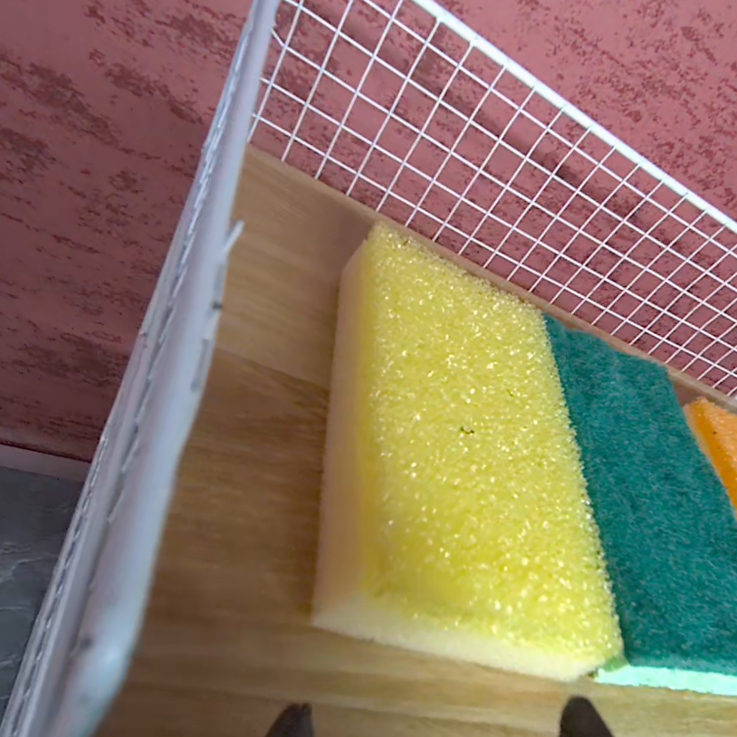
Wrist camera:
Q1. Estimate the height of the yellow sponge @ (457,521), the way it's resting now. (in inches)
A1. 0.9 inches

